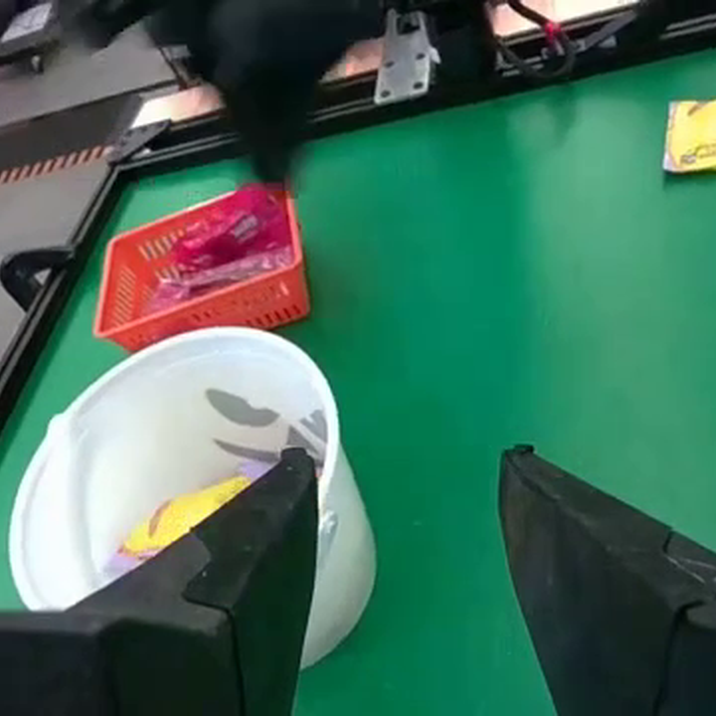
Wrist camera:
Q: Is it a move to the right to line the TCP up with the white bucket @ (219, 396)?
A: No
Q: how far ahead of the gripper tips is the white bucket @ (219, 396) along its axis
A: 21.0 centimetres more.
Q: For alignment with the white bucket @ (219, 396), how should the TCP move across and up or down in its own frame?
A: Shift 7.9 centimetres to the left and 7.4 centimetres down.
